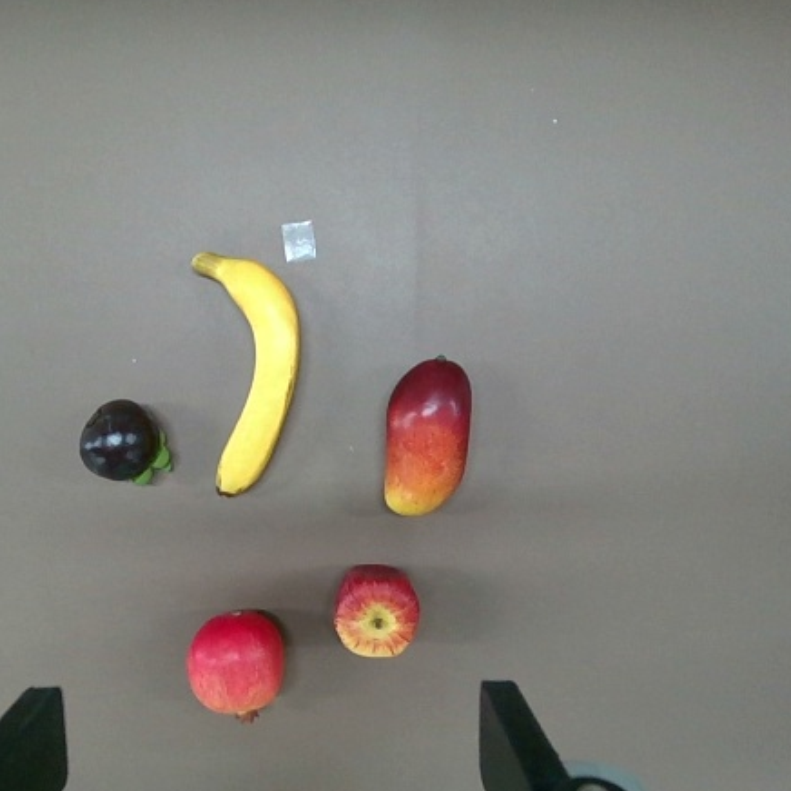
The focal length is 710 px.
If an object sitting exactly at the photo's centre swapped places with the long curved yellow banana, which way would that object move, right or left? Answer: left
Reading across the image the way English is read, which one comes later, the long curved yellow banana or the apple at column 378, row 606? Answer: the apple
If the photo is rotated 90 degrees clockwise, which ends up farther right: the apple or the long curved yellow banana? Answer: the long curved yellow banana
